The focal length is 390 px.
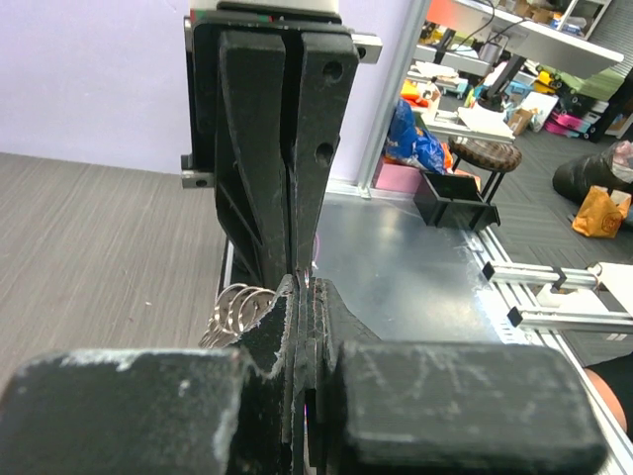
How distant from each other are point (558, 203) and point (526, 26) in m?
2.656

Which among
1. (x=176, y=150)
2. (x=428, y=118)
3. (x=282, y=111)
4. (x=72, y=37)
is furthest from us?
(x=428, y=118)

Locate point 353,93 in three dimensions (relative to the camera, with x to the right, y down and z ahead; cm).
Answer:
(7.4, -29.9, 79.3)

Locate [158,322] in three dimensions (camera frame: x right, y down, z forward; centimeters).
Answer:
(-22.3, 11.6, 54.3)

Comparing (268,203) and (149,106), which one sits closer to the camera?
(268,203)

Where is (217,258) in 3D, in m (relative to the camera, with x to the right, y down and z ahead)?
(-0.170, 0.033, 0.660)

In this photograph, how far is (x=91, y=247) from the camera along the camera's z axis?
623 millimetres

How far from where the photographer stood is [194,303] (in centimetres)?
58.1

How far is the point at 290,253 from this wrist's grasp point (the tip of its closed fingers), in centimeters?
2.6

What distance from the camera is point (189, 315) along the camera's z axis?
0.562 meters

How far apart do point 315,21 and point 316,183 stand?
0.208ft

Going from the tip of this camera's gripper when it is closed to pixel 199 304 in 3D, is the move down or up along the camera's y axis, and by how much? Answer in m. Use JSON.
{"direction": "down", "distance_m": 0.079}

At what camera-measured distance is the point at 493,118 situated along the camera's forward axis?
4.299 feet

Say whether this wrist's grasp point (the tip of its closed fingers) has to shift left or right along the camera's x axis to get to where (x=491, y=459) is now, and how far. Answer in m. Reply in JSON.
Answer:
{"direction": "right", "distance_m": 0.017}

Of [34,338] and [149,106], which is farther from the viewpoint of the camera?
[149,106]

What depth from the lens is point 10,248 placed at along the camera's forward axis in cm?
58.8

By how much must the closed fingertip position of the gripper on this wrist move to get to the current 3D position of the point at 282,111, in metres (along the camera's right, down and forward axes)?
(-0.011, -0.069, 0.005)

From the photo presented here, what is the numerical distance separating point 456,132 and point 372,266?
2.630ft

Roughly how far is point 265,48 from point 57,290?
1.851ft

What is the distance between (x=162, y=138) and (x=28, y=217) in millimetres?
285

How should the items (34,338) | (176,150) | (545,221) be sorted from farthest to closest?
(545,221)
(176,150)
(34,338)

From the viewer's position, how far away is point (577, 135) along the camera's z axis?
14.133ft

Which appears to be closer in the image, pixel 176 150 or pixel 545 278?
pixel 545 278

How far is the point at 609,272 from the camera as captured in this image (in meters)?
0.787

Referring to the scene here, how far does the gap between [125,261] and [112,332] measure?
5.40 inches

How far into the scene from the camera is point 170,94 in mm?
749

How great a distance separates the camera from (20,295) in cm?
53.1
